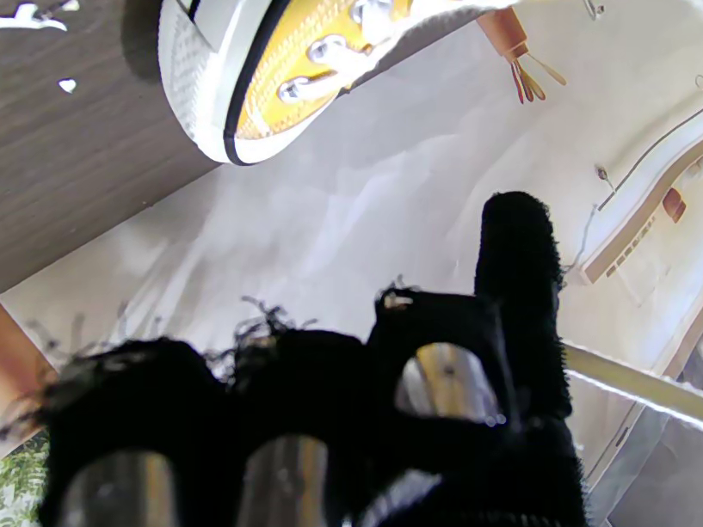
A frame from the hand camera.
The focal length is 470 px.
In terms of distance to the camera, between the surface at (184, 235) and the surface at (371, 118) the larger belongs to the surface at (371, 118).
In terms of distance to the camera, between the surface at (68, 272) and the surface at (20, 146) the larger belongs to the surface at (68, 272).
In terms of distance to the camera, between the surface at (632, 481) and the surface at (10, 324) the larger belongs to the surface at (632, 481).
The camera is separated from the surface at (254, 219) by 444 millimetres.
The Euclidean distance from the surface at (184, 235) to the surface at (632, 481) measures 586 millimetres.
A string stretched from the surface at (371, 118) to the surface at (68, 272) would measure 325 millimetres.
